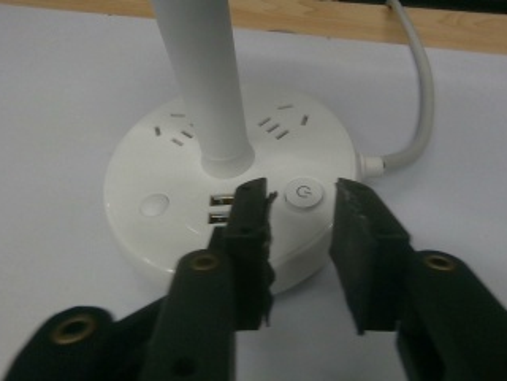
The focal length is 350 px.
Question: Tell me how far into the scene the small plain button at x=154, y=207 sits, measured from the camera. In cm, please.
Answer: Maybe 14.6cm.

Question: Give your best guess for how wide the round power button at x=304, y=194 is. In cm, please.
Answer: About 1.6cm, judging by the image.

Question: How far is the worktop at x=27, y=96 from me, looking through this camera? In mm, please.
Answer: Depth: 248mm.

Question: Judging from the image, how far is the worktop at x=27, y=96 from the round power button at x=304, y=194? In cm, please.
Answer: Estimated: 22.8cm.

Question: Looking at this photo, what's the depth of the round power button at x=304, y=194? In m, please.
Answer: It's about 0.142m away.

